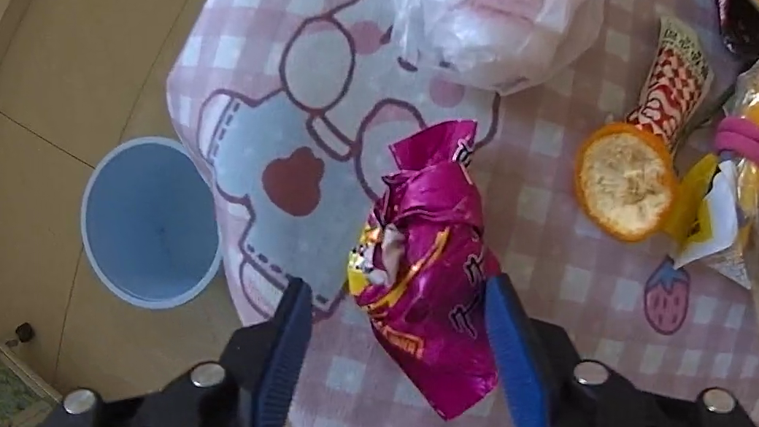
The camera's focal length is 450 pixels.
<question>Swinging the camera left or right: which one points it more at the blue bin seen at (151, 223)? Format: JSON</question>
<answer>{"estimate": "left"}</answer>
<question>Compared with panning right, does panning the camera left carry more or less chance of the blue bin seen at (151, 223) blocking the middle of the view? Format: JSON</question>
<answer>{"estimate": "more"}</answer>
